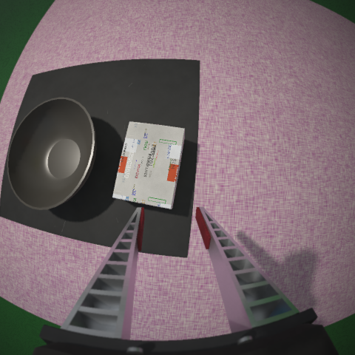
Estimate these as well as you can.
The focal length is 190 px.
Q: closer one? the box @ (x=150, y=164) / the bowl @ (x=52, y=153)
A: The box
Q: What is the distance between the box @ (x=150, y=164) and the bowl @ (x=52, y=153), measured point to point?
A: 18.2cm
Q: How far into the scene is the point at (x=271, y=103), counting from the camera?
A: 28.3cm
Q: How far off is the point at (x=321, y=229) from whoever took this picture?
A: 25.1cm
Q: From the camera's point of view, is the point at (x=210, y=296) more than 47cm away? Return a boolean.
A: False
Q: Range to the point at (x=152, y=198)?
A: 22.2cm
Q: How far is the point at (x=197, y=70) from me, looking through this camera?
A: 29.3cm
